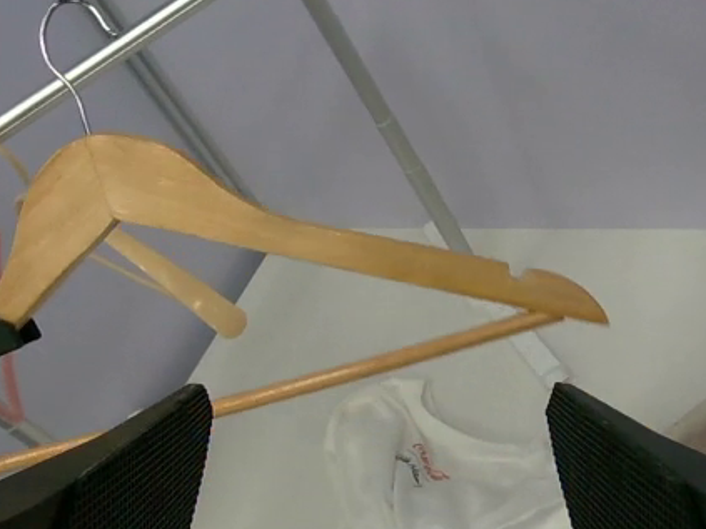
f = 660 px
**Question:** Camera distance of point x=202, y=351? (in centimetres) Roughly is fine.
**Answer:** 112cm

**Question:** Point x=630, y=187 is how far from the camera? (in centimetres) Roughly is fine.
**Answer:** 81cm

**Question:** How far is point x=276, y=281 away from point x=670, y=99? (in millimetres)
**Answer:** 674mm

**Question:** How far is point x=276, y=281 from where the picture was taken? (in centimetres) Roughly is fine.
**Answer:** 113cm

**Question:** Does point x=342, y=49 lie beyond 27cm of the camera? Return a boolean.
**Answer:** true

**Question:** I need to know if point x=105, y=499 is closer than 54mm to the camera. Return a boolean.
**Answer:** false

